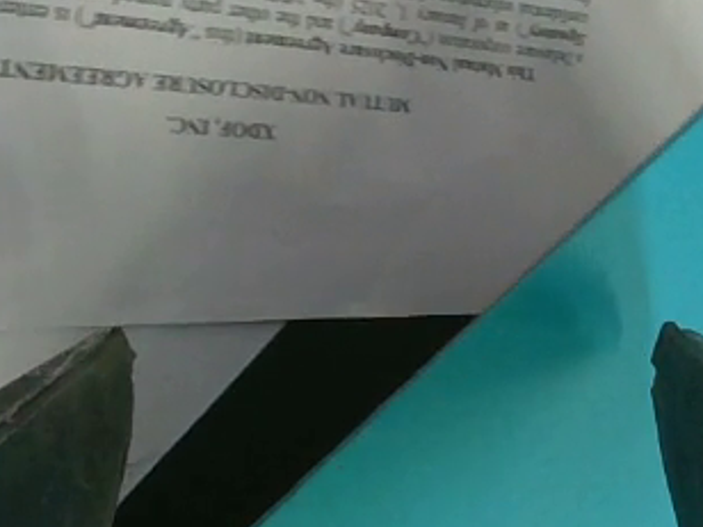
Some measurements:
Q1. Check: the teal cover located at (542, 525) nearer than 10 centimeters to camera? (yes/no)
A1. no

Q2. Which is the more distant of the spot at pixel (402, 361) and the spot at pixel (51, 288)?
A2. the spot at pixel (402, 361)

Q3. Would you say the spot at pixel (505, 190) or the spot at pixel (621, 500) is farther from the camera?
A3. the spot at pixel (505, 190)

Q4. Estimate, in the real 3D scene, the distance from the teal cover located at (542, 525) to the black strip located at (268, 411).
A4. 5.8 centimeters

Q5. Work out how far the black strip located at (268, 411) is from the camera's viewpoint.
A5. 19.4 centimeters

Q6. Between the spot at pixel (256, 133) and the spot at pixel (51, 288), how far is it?
A6. 4.5 centimeters

Q7. How far off is the spot at pixel (402, 361) from the spot at pixel (208, 133)?
A7. 6.3 centimeters

